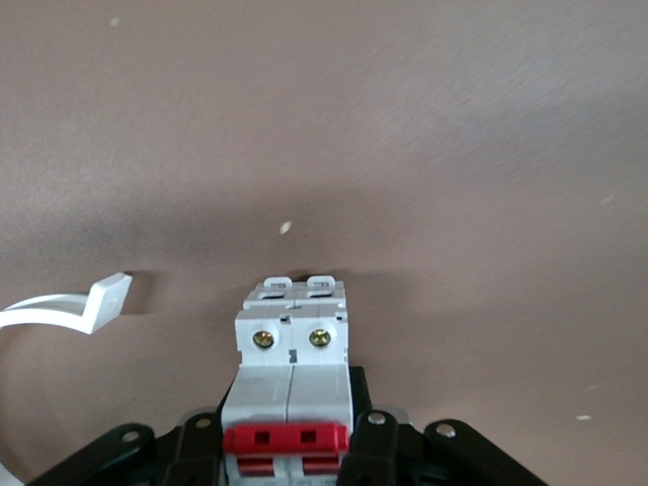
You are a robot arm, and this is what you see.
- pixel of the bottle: No bottle in view
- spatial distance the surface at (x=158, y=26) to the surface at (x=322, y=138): 8 cm
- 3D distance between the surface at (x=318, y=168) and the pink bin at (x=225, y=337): No pink bin in view
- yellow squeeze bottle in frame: No
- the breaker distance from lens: 13 cm
